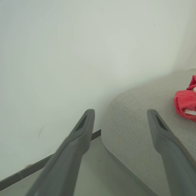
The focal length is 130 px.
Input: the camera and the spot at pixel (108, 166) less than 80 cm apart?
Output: Yes.
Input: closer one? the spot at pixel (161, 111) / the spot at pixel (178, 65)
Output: The spot at pixel (161, 111).
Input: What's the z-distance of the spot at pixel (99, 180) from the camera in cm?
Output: 53.5 cm.
